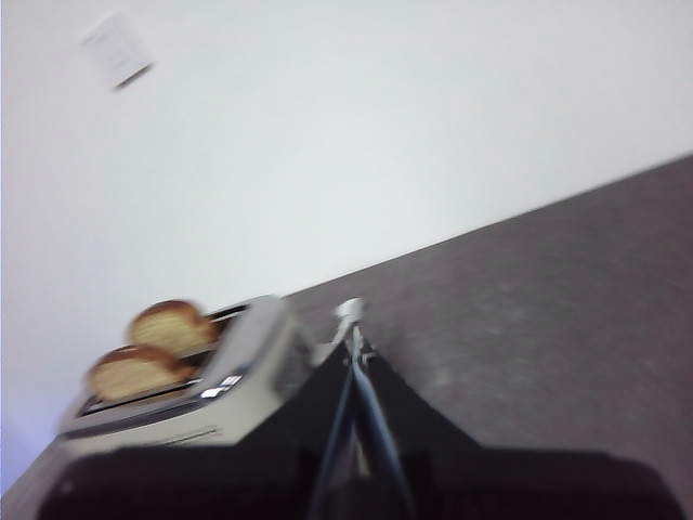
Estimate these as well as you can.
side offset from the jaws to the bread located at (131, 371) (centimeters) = 20.1 to the left
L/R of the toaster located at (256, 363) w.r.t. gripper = left
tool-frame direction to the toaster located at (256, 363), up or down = down
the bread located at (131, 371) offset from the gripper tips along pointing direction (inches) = 10.3
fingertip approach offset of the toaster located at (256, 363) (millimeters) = 241
